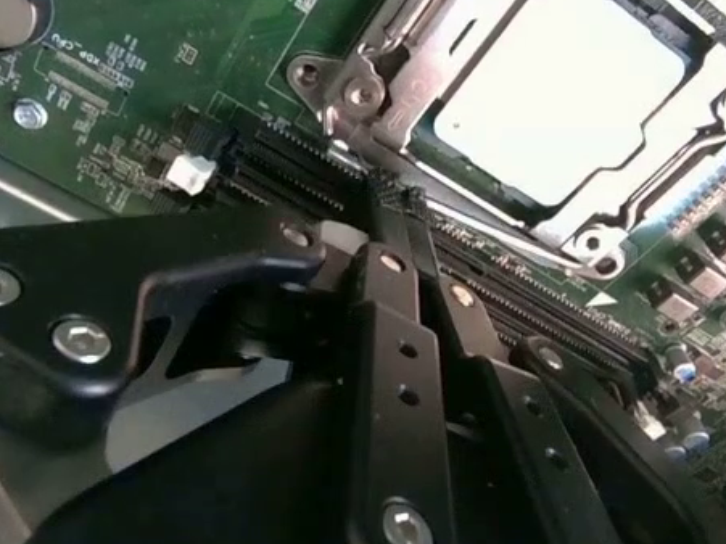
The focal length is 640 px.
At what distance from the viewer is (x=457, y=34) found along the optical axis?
0.132 m

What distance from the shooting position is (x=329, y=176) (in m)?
0.160

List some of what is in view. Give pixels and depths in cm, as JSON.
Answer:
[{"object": "cpu cover", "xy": [475, 161], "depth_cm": 14.9}, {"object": "green motherboard", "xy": [168, 47], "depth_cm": 14.2}]

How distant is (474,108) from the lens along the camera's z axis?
0.462 feet

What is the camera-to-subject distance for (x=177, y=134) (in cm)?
15.5

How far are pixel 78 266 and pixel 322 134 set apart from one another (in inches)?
3.38

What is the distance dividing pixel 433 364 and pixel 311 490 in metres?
0.029

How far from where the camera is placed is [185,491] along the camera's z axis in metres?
0.064

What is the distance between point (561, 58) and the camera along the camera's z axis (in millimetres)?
134

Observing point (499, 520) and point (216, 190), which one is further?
point (216, 190)

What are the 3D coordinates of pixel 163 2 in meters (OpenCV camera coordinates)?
(-0.044, -0.059, 0.137)

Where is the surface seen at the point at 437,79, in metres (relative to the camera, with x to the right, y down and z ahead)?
(0.016, -0.042, 0.138)

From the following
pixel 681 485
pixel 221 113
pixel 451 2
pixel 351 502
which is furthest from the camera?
pixel 221 113

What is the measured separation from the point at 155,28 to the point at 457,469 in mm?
114

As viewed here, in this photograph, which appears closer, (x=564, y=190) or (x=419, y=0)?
(x=419, y=0)

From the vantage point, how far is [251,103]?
0.150 meters

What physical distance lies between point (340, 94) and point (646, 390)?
122 millimetres

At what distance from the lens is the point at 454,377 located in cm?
10.6
